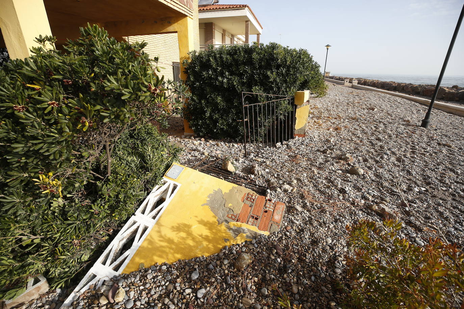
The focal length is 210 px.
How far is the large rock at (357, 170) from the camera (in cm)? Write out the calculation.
Edges: (349, 170), (363, 171)
Real size ≈ 28.1 cm
Size in pixels = √((363 - 349)² + (171 - 170)²) = 14 px
Depth = focal length × real size / size in pixels = 210 × 28.1 / 14 = 421.5 cm
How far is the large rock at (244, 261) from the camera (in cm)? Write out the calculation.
Edges: (235, 268), (249, 255)
Real size ≈ 21.0 cm
Size in pixels = √((249 - 235)² + (268 - 255)²) = 19 px
Depth = focal length × real size / size in pixels = 210 × 21.0 / 19 = 232.1 cm
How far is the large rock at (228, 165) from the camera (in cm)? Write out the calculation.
Edges: (221, 168), (235, 168)
Real size ≈ 26.7 cm
Size in pixels = 235 - 221 = 14 px
Depth = focal length × real size / size in pixels = 210 × 26.7 / 14 = 400.5 cm
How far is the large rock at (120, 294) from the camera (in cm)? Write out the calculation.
Edges: (122, 287), (115, 302)
Real size ≈ 14.9 cm
Size in pixels = √((122 - 115)² + (302 - 287)²) = 17 px
Depth = focal length × real size / size in pixels = 210 × 14.9 / 17 = 184.1 cm
